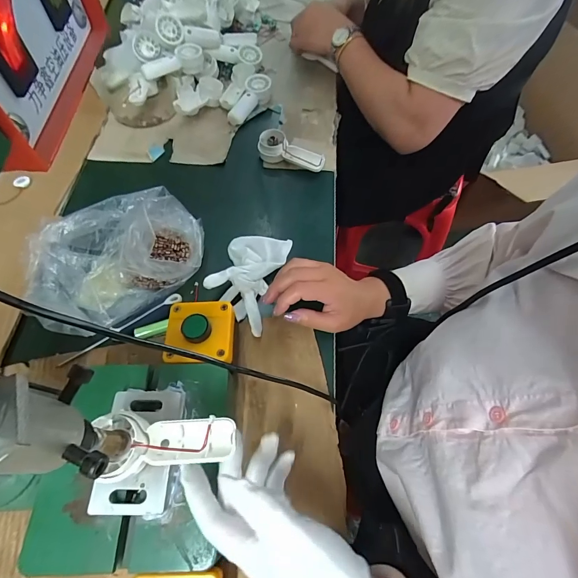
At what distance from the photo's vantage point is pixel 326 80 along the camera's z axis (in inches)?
26.44

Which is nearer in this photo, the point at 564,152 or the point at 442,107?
the point at 442,107

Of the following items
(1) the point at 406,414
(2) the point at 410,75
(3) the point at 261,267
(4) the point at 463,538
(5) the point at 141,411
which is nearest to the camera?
(4) the point at 463,538

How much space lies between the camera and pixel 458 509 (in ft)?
0.838

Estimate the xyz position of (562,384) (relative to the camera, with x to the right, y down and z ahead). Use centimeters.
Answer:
(17.0, 5.9, 21.1)

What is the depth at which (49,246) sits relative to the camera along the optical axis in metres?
0.407

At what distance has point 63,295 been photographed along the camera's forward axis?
0.413 meters

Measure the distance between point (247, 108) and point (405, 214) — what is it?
19.23 inches

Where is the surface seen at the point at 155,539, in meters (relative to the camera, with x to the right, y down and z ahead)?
(-0.107, 0.201, 0.271)

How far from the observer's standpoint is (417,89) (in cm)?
50.8

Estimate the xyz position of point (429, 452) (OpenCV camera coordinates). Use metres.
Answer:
(0.126, 0.146, 0.303)

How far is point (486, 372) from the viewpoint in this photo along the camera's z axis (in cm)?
26.6

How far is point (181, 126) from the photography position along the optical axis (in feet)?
1.895

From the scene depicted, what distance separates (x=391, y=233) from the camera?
1.408 m

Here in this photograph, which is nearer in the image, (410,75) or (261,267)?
(261,267)

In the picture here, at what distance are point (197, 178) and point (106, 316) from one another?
25.5cm

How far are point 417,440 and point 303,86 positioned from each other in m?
0.622

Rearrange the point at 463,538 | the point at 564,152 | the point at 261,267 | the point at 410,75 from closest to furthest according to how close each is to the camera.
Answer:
1. the point at 463,538
2. the point at 261,267
3. the point at 410,75
4. the point at 564,152

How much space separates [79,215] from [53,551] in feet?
1.125

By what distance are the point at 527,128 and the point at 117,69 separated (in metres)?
1.417

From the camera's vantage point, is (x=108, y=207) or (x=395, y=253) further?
(x=395, y=253)

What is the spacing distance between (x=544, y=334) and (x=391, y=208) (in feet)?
2.226

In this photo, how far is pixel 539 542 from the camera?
211 mm
